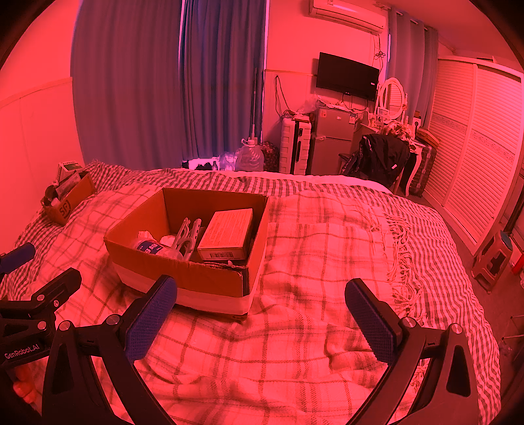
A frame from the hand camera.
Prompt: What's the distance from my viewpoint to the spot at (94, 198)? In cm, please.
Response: 46.6 centimetres

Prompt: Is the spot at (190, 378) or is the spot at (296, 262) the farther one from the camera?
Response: the spot at (296, 262)

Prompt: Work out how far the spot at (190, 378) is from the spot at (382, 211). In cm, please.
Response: 53.0 centimetres

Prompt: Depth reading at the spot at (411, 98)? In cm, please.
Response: 164.6 centimetres

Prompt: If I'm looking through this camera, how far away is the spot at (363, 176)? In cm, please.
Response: 131.2 centimetres

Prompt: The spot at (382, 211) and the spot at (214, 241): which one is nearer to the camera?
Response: the spot at (214, 241)

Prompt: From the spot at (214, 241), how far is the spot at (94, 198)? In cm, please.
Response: 48.5 centimetres

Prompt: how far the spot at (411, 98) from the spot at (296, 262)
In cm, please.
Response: 271.2 centimetres

